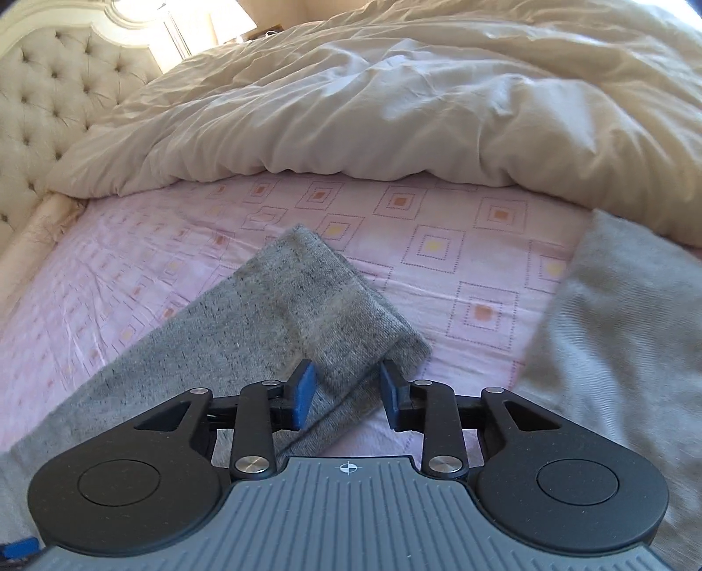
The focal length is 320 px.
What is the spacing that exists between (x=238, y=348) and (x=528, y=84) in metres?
0.280

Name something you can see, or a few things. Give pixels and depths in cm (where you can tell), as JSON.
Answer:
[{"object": "tufted headboard", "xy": [53, 88]}, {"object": "bed", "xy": [439, 246], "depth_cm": 20.6}, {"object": "cream duvet", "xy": [395, 101], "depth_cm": 21.9}, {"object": "cuff", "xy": [351, 316], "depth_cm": 15.3}]

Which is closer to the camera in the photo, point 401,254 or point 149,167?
point 401,254

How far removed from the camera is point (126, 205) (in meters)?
0.464

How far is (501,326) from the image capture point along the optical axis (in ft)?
0.527

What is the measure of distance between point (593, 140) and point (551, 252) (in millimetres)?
93

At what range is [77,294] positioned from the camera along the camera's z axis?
1.089ft

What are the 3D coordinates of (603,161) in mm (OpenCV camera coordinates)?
(164, -87, 153)

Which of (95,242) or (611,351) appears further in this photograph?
(95,242)

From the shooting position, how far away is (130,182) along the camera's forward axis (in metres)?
0.486

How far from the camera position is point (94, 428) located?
0.155 metres

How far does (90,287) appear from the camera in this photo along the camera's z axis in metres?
0.327

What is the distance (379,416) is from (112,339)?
255 mm

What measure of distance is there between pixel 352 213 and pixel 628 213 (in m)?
0.206

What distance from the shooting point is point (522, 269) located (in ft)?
0.576

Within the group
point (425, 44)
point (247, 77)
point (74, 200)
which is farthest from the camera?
point (74, 200)

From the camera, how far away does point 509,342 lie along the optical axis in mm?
154

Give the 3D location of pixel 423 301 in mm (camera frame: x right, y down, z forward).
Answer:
(42, 4, 186)
